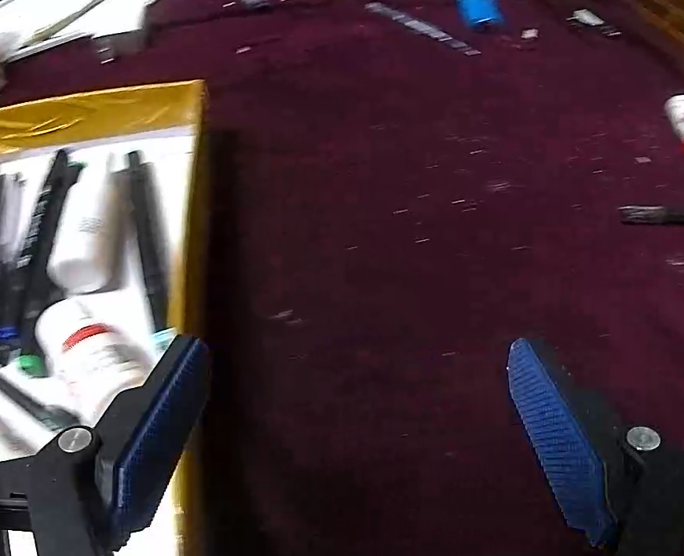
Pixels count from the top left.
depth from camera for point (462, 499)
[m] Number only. 0.172
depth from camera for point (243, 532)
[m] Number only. 0.163
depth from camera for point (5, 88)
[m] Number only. 0.353
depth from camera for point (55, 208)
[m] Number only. 0.238
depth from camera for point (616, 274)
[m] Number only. 0.237
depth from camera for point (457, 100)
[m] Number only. 0.335
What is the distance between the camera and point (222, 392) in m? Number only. 0.198
